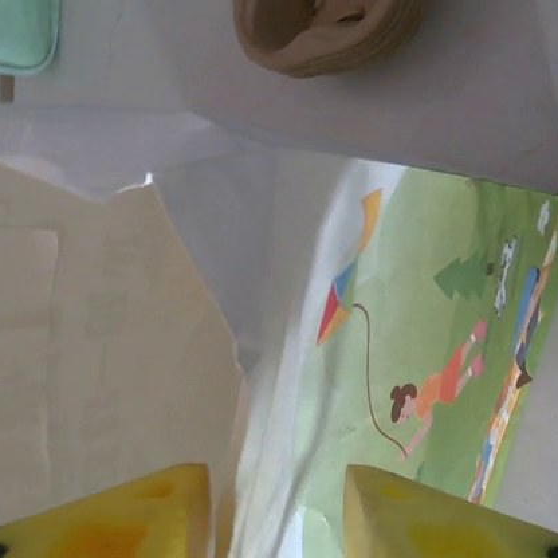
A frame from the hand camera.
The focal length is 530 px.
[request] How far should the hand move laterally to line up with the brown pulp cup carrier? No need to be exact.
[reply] Right: 2 cm.
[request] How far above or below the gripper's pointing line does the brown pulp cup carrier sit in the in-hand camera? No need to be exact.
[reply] Up: 8 cm.
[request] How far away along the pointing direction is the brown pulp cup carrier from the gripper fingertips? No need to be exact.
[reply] 23 cm.
